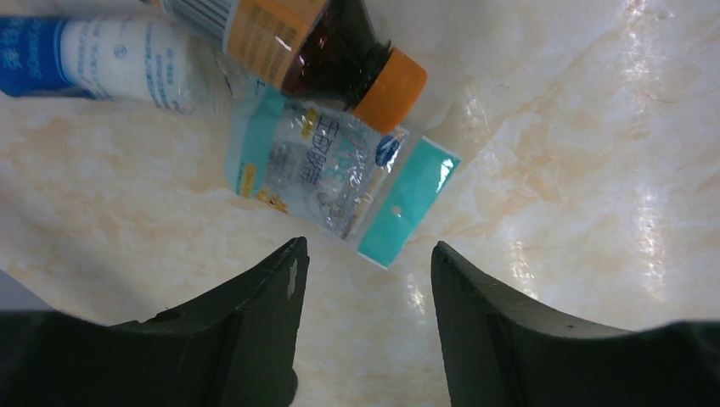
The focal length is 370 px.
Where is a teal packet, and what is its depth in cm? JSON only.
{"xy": [353, 178], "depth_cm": 16.8}
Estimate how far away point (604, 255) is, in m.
0.199
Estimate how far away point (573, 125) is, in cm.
16.0
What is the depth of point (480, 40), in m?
0.144
